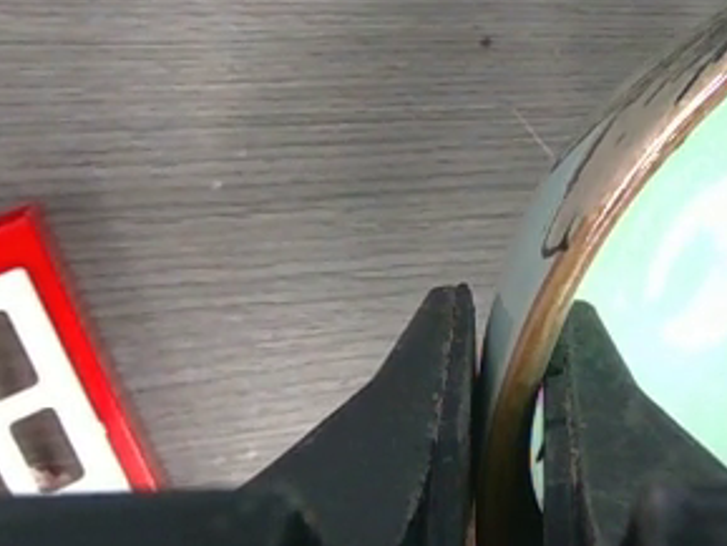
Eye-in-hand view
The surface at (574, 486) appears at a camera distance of 3 in.
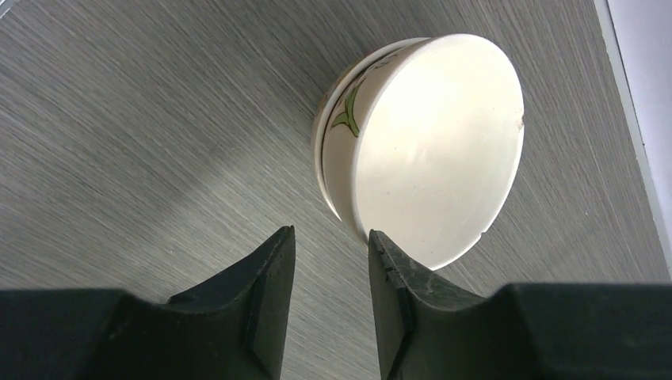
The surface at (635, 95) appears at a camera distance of 12 in.
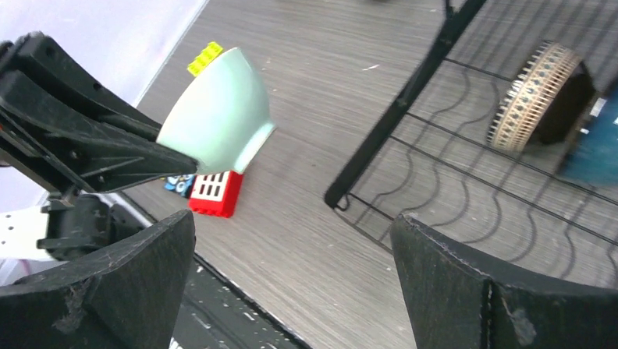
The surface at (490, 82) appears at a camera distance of 17 in.
